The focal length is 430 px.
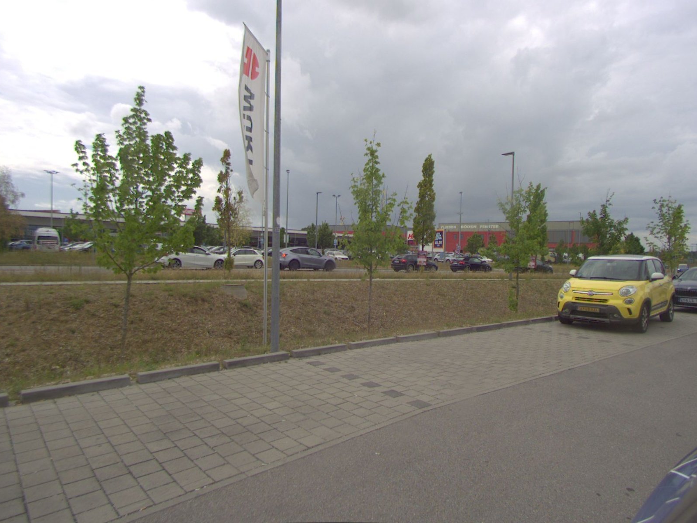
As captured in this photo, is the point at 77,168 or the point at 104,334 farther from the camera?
the point at 104,334

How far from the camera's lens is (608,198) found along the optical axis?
21.7m

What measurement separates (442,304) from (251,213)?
27.5 metres

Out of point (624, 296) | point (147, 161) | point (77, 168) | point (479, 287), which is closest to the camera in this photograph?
point (77, 168)

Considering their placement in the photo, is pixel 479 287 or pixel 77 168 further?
pixel 479 287

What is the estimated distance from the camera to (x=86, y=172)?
26.5 ft

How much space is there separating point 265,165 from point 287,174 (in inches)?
1579

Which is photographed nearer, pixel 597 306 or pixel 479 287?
pixel 597 306

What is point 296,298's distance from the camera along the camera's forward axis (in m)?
14.8

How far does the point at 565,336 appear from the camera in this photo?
862 centimetres

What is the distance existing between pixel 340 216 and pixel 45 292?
7.95 metres

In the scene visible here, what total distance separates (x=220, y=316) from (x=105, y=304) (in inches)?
116

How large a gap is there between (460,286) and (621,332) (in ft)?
38.8

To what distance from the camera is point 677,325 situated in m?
10.4

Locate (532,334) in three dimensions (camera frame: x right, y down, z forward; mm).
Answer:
(3661, 1409, 8731)

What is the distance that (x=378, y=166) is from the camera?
42.5ft

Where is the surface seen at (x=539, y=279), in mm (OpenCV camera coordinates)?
(11196, 1005, 25678)

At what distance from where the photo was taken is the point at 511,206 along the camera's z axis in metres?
18.6

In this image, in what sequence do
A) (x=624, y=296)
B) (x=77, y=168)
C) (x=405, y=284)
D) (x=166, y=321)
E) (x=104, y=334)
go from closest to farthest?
(x=77, y=168)
(x=624, y=296)
(x=104, y=334)
(x=166, y=321)
(x=405, y=284)

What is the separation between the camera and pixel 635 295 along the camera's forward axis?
9412 millimetres

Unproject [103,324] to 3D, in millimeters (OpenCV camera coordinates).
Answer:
(-6050, 1488, 10541)

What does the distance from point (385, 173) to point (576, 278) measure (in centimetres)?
589

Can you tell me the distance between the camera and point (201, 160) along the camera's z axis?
8795 millimetres
